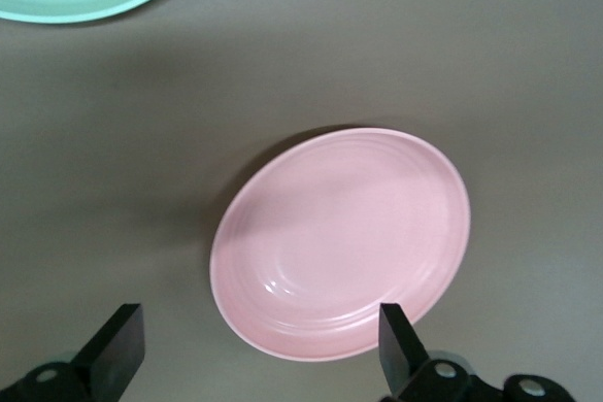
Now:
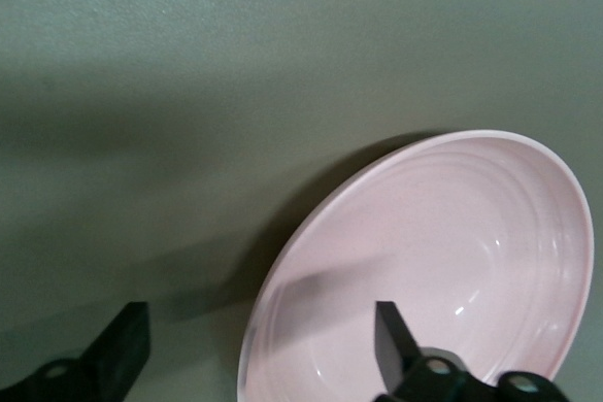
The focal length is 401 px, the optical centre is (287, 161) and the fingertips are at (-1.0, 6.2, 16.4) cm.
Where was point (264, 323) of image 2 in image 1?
[233, 216]
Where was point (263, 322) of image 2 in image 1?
[233, 215]
